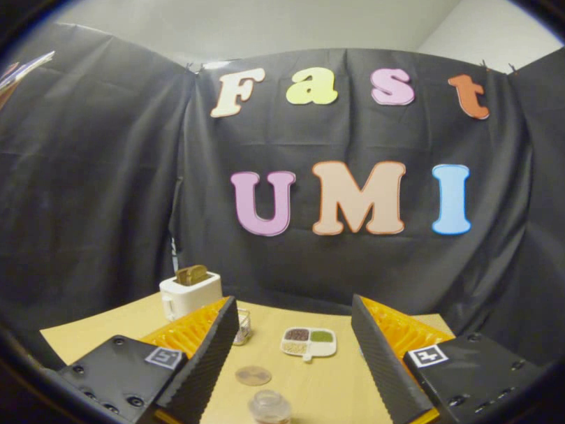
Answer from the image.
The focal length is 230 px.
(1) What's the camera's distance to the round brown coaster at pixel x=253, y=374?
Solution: Depth: 41.6 cm.
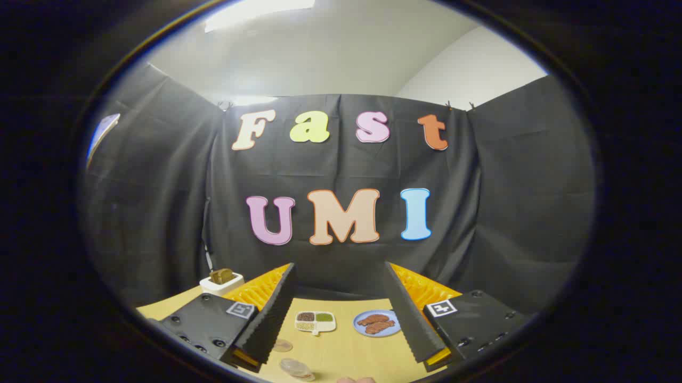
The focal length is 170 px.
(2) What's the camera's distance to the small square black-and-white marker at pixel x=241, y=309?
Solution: Depth: 5.8 cm.
